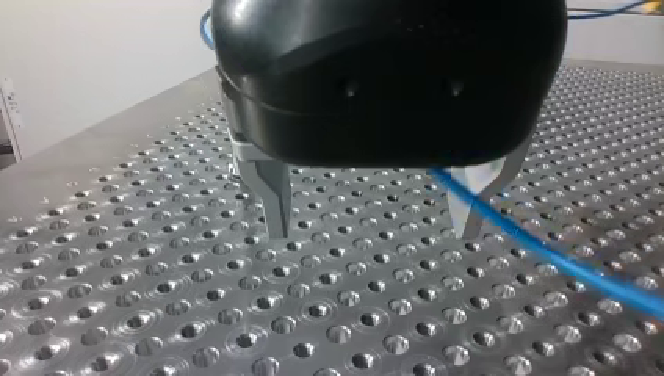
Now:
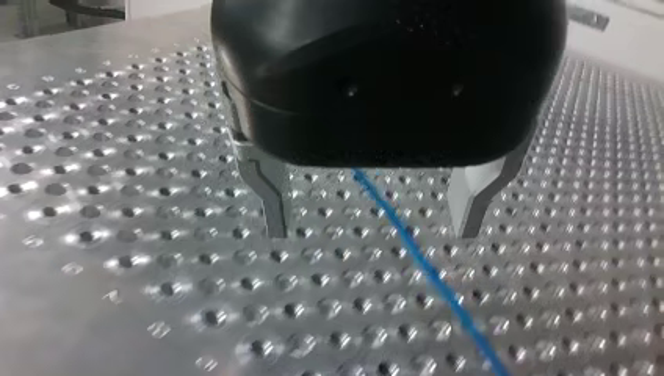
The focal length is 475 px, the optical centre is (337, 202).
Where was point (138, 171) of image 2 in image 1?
[144, 317]
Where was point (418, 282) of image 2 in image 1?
[523, 331]
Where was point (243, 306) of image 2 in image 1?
out of view
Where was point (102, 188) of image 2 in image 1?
[111, 357]
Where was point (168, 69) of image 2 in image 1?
[119, 185]
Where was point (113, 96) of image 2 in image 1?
[70, 235]
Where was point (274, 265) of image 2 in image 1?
[365, 375]
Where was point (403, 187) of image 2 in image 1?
[433, 228]
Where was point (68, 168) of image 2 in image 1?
[55, 346]
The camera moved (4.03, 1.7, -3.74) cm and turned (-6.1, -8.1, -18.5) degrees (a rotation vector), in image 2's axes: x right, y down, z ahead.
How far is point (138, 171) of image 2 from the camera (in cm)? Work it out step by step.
Same point in image 1: (144, 317)
Lens distortion: small
Without the rotation = (144, 317) rotated by (6.1, 8.1, 18.5) degrees = (203, 209)
Parallax in x = 203 - 138 = 65 px
Pixels from centre = 203 - 337 = -134 px
Depth = (focal length * move right - pixels from centre * move ahead) / parallax = (475 * 4.03 - (-134) * (-3.74)) / 65 = (1914.25 - 501.16) / 65 = 1413.09 / 65 = 21.7 cm
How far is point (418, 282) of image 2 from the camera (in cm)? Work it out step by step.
Same point in image 1: (523, 331)
Lens distortion: small
Without the rotation = (523, 331) rotated by (6.1, 8.1, 18.5) degrees = (552, 349)
Parallax in x = 552 - 418 = 134 px
Pixels from centre = 552 - 337 = 215 px
Depth = (focal length * move right - pixels from centre * move ahead) / parallax = (475 * 4.03 - 215 * (-3.74)) / 134 = (1914.25 - (-804.1)) / 134 = 2718.35 / 134 = 20.3 cm
